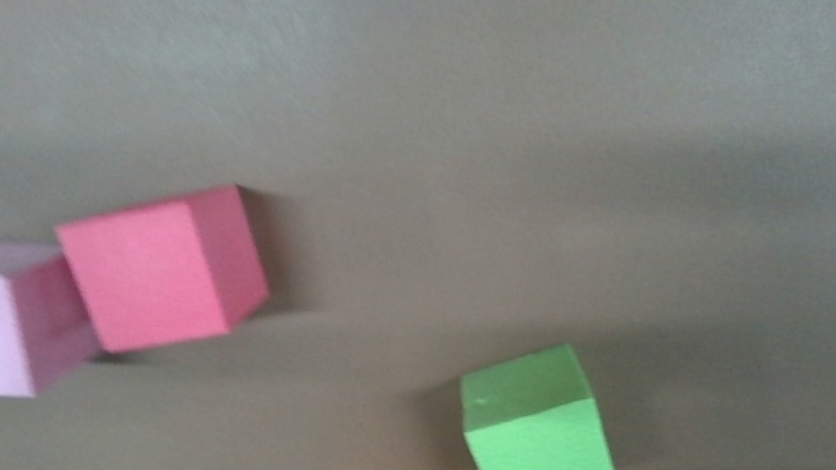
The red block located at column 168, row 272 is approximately 7.9 centimetres in width.
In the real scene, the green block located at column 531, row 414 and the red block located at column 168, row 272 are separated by 17.1 centimetres, point to point.
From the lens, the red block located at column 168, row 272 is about 26.0 centimetres away.
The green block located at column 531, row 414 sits 27.5 centimetres from the camera.
